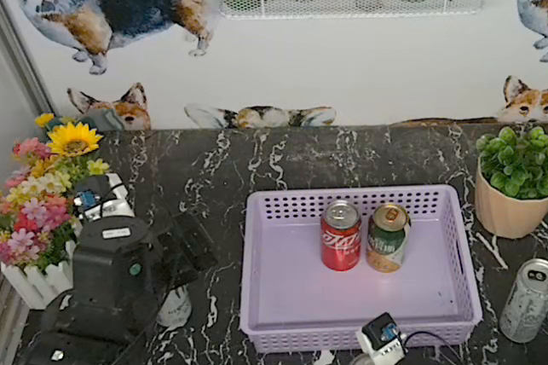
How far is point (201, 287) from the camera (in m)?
1.023
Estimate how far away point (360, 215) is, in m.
0.968
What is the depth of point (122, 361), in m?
0.528
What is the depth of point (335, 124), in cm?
126.4
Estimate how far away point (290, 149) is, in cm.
121.7
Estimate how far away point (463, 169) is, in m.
1.182
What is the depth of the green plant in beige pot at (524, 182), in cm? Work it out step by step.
Edge pixels: (521, 127), (527, 237)
Actual size ~ 18.2 cm
Apparent size = sqrt((527 - 521)**2 + (237 - 127)**2) = 110 px
Focal length ~ 640 px
Distance from the camera = focal length * actual size / apparent size = 640 * 18.2 / 110 = 105.9 cm
